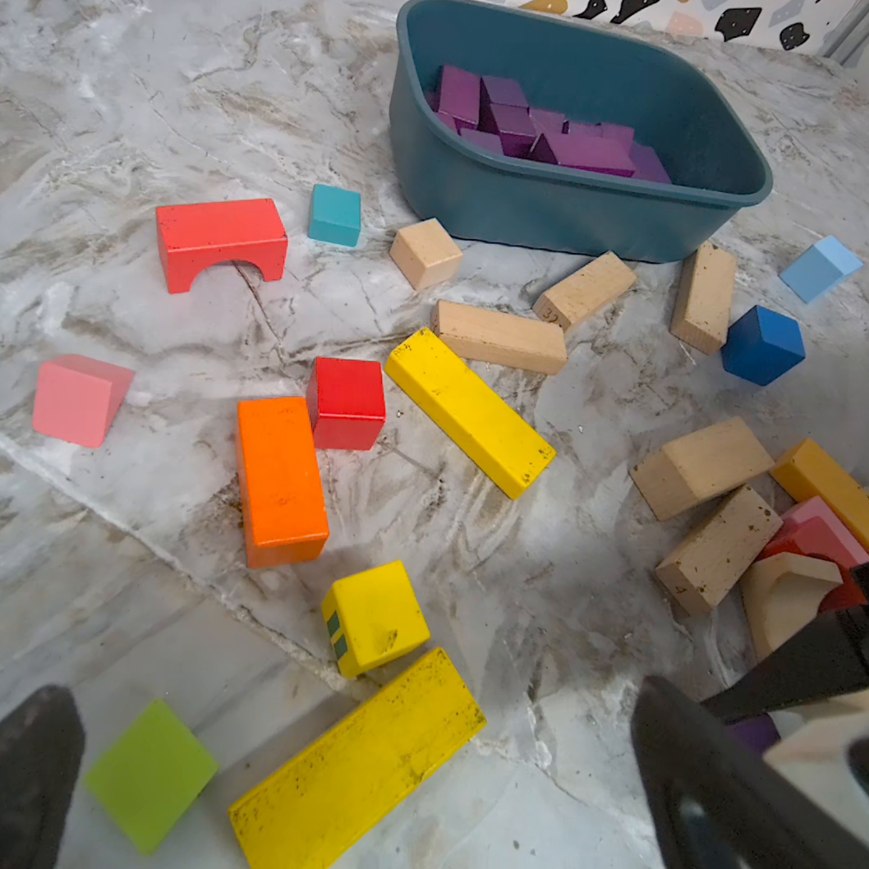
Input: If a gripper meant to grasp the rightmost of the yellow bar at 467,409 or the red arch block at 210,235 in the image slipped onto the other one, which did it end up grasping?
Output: The red arch block.
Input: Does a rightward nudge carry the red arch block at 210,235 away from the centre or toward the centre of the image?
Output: Toward the centre.
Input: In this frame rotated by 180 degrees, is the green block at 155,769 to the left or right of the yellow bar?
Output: Right.
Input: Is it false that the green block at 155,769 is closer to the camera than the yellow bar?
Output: No.
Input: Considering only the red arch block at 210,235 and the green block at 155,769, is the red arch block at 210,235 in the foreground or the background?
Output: The background.
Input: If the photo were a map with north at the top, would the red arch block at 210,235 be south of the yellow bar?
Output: No.
